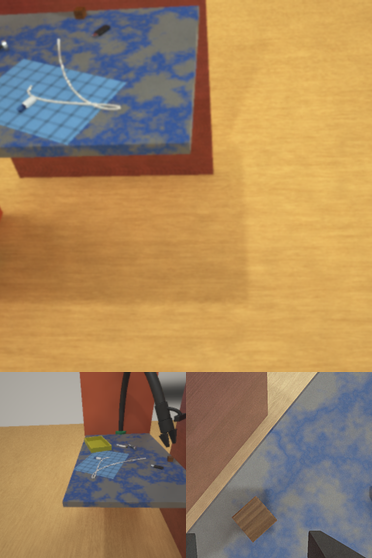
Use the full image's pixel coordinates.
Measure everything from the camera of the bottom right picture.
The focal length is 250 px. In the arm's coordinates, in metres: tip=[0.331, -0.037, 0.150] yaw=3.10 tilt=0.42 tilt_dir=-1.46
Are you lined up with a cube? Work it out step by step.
Cube: pixel (254, 518)
Spot straight below the gripper: (258, 532)
Offset right in the image ≈ -0.002 m
Offset up in the image ≈ 0.009 m
Image right, in the arm's axes = (cos(yaw), sin(yaw)) = (cos(3.10), sin(3.10)) = (-0.999, 0.042)
Image up, in the arm's axes = (-sin(yaw), cos(yaw)) = (-0.042, -0.999)
Move = offset right × image right + offset up × image up = -0.002 × (-0.999, 0.042) + 0.009 × (-0.042, -0.999) = (0.002, -0.009) m
Target = tip + move = (0.331, -0.037) + (0.002, -0.009) = (0.333, -0.046) m
Distance to move = √(0.002² + (-0.009)²) = 0.009 m
Lined up (within 0.02 m)? 0.009 < 0.02, so yes
